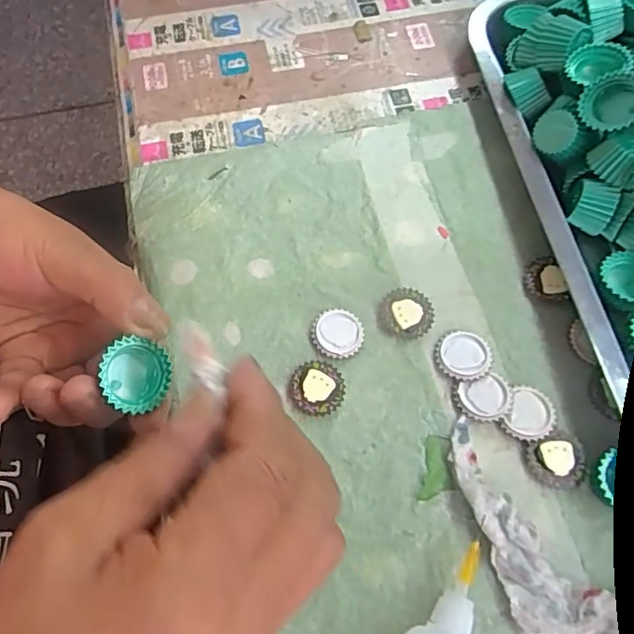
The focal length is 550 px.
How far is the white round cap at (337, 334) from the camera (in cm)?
30.1
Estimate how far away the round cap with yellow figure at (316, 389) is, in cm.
28.9
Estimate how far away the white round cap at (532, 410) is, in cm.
28.0
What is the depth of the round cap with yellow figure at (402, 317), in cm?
30.4
